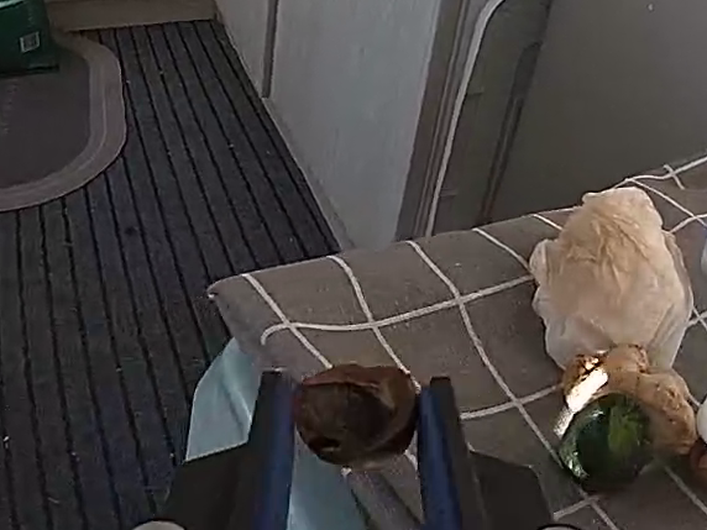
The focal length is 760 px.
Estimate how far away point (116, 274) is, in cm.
87.7
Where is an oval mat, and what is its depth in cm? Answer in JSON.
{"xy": [10, 136], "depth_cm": 107.5}
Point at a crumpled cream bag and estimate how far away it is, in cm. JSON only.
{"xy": [609, 272], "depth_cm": 25.2}
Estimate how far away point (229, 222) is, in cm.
98.0
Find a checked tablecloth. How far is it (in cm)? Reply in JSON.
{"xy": [449, 303], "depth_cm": 25.1}
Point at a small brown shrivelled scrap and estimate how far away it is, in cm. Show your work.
Pixel: (356, 435)
Opposite edges: (357, 363), (357, 470)
Size in pixels = 470 - 363 = 107 px
Physical size ≈ 1.7 cm
Depth = focal length * physical size / size in pixels = 760 * 1.7 / 107 = 12.1 cm
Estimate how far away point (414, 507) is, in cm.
17.3
